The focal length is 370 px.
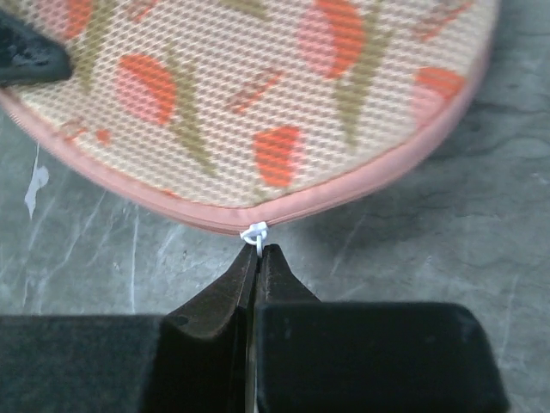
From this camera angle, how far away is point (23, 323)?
33mm

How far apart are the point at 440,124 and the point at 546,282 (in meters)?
0.082

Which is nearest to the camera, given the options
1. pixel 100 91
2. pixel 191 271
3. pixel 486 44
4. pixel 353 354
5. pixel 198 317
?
pixel 353 354

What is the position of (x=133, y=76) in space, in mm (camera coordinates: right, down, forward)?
(-52, -48, 137)

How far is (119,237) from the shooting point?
21.0cm

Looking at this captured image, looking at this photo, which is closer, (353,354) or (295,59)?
(353,354)

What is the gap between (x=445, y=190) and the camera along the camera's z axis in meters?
0.154

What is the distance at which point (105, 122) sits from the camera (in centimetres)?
13.7

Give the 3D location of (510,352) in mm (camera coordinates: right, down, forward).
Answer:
(96, 59, 150)

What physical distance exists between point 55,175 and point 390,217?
193 millimetres

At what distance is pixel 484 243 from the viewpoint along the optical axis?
15.0cm

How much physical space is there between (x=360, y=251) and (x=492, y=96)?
8.3cm

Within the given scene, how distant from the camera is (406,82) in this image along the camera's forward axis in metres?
0.120

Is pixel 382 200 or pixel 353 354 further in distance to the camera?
pixel 382 200

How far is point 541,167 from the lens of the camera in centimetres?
14.2

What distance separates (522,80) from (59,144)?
7.00 inches

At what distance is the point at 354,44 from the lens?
12.5 cm

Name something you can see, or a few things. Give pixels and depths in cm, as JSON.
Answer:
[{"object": "bag", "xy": [251, 103], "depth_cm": 13.0}]
